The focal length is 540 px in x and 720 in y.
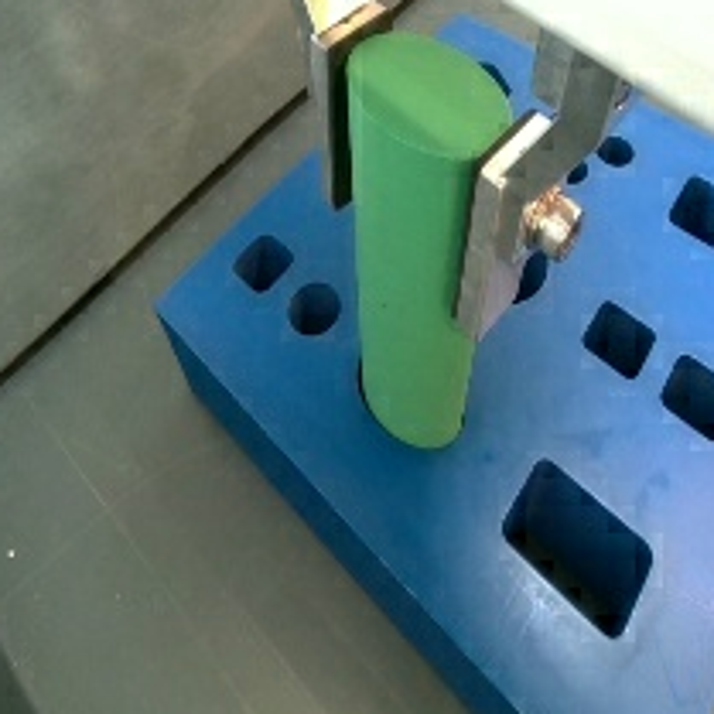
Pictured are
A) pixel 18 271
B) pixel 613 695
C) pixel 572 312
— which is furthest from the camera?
pixel 18 271

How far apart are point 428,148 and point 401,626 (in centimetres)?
14.6

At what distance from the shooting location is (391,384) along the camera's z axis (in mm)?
176

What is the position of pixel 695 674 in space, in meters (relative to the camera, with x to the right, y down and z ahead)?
(0.100, 0.070, 0.153)

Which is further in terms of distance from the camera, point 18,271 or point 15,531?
point 18,271

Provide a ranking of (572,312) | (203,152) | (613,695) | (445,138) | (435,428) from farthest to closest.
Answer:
1. (203,152)
2. (572,312)
3. (435,428)
4. (613,695)
5. (445,138)

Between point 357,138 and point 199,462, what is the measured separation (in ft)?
0.560

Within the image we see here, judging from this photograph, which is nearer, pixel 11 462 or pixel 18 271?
pixel 11 462

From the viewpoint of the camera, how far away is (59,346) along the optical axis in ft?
1.000

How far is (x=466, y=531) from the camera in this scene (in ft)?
0.591

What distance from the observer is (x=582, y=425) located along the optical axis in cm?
19.3

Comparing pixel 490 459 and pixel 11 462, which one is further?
pixel 11 462

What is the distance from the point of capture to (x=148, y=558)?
0.241 metres

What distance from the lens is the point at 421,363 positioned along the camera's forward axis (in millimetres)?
163

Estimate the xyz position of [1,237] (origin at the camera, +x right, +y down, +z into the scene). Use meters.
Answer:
(-0.194, -0.049, 0.297)

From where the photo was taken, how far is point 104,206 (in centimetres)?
32.3

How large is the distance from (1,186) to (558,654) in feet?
1.050

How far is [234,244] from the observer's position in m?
0.253

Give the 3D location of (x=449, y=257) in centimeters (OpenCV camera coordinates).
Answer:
(2.4, -1.9, 13.5)

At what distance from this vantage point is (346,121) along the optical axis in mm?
142

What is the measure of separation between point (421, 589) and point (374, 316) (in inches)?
2.71

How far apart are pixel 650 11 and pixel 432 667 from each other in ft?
0.614

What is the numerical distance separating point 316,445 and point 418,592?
5.5 cm
